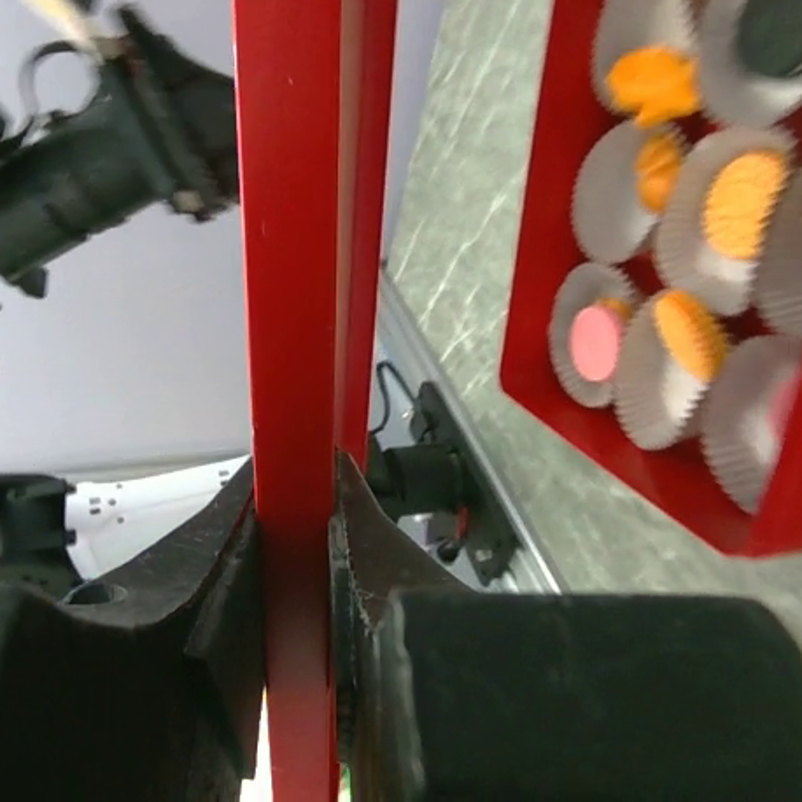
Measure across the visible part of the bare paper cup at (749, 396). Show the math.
Real size: about 7.6 cm
Edge pixels: (725, 491), (766, 336)
Apparent size = sqrt((766 - 725)^2 + (491 - 336)^2) = 160 px
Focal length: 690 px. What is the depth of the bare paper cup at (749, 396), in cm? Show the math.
Depth = focal length * real size / apparent size = 690 * 7.6 / 160 = 32.8 cm
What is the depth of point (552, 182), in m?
0.401
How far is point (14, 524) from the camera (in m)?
0.515
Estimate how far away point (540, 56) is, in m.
0.484
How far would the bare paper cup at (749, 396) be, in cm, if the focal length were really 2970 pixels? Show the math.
Depth = focal length * real size / apparent size = 2970 * 7.6 / 160 = 141.1 cm
